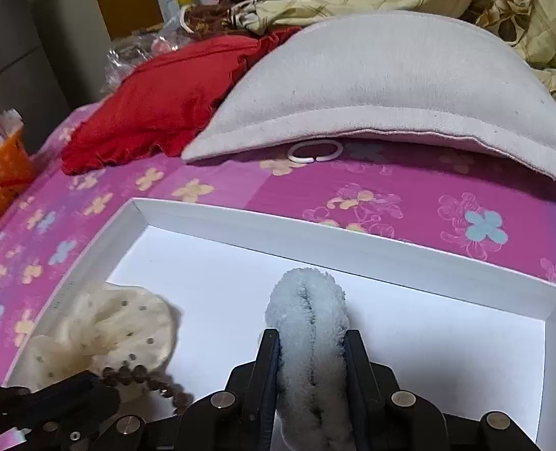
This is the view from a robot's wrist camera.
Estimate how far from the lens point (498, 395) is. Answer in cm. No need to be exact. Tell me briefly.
The depth of point (498, 395) is 12 cm.

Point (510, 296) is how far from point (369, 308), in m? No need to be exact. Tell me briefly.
Measured point to point, point (369, 308) and point (510, 296) are 0.09 m apart.

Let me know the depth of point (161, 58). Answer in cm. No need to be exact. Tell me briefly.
In this image, the depth of point (161, 58) is roughly 42 cm.

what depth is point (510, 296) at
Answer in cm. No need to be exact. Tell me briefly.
Looking through the camera, point (510, 296) is about 14 cm away.

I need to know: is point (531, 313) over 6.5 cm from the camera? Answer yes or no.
Yes

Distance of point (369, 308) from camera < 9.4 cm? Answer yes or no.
No

